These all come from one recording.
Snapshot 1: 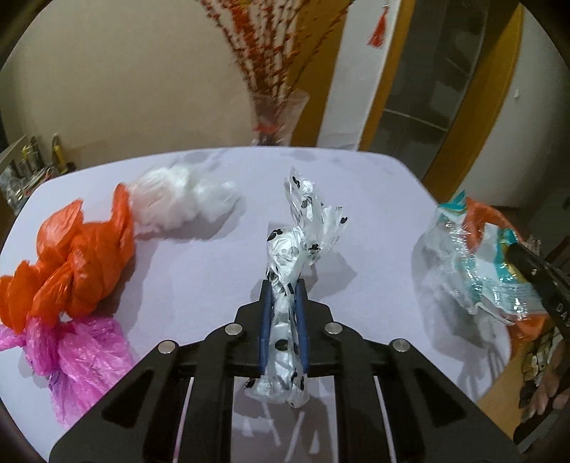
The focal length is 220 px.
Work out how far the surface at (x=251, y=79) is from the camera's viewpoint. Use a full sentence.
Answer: From the look of it, the surface at (x=251, y=79) is 0.375 m from the camera.
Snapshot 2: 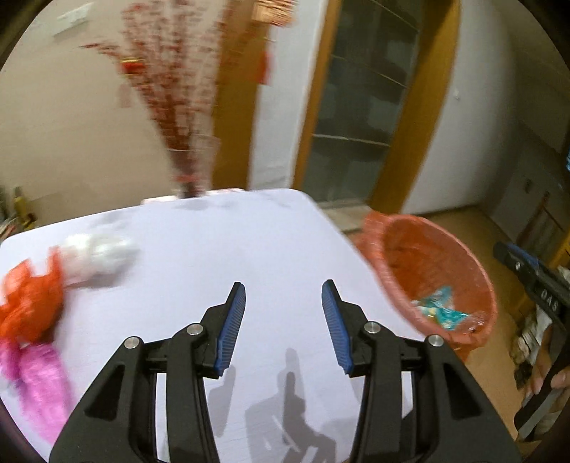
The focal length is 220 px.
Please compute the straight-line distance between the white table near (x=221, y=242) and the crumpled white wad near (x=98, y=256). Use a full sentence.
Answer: Going straight from the white table near (x=221, y=242) to the crumpled white wad near (x=98, y=256) covers 0.161 m.
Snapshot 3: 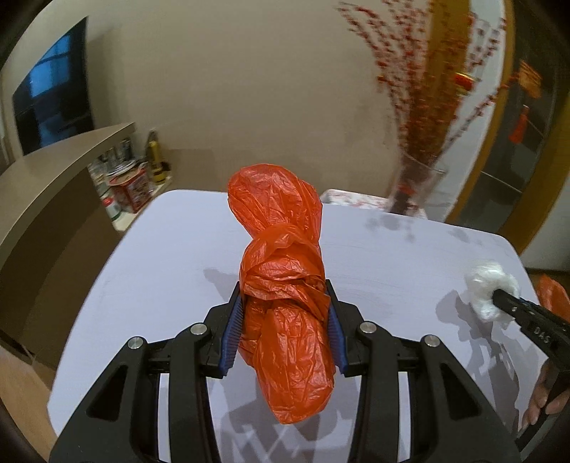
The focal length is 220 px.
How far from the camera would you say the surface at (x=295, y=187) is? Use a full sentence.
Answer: The surface at (x=295, y=187) appears at a camera distance of 0.131 m.
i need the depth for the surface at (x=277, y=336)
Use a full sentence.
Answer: From where the picture was taken, the surface at (x=277, y=336) is about 0.087 m away.
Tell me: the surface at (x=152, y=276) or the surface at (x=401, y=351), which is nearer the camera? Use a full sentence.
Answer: Between the surface at (x=152, y=276) and the surface at (x=401, y=351), the lens is nearest to the surface at (x=401, y=351).
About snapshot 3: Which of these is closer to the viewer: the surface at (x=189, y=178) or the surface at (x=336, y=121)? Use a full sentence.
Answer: Out of the surface at (x=189, y=178) and the surface at (x=336, y=121), closest to the camera is the surface at (x=336, y=121).
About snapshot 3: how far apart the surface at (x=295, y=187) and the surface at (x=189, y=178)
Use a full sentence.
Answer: The direct distance between the surface at (x=295, y=187) and the surface at (x=189, y=178) works out to 0.924 m.
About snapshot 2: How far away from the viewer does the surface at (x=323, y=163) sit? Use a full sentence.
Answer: From where the picture was taken, the surface at (x=323, y=163) is about 1.394 m away.
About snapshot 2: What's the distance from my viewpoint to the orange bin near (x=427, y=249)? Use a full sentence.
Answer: The camera is separated from the orange bin near (x=427, y=249) by 0.408 m.
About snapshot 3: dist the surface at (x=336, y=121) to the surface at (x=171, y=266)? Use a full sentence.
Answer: The surface at (x=336, y=121) and the surface at (x=171, y=266) are 0.699 m apart.
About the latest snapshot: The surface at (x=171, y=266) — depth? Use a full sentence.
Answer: Looking through the camera, the surface at (x=171, y=266) is about 0.213 m away.
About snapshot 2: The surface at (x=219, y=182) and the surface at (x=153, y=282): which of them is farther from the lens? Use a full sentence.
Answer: Of the surface at (x=219, y=182) and the surface at (x=153, y=282), the one farther from the camera is the surface at (x=219, y=182).
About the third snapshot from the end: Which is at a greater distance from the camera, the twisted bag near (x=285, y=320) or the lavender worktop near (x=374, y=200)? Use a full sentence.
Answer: Comparing the twisted bag near (x=285, y=320) with the lavender worktop near (x=374, y=200), the object at greater depth is the lavender worktop.
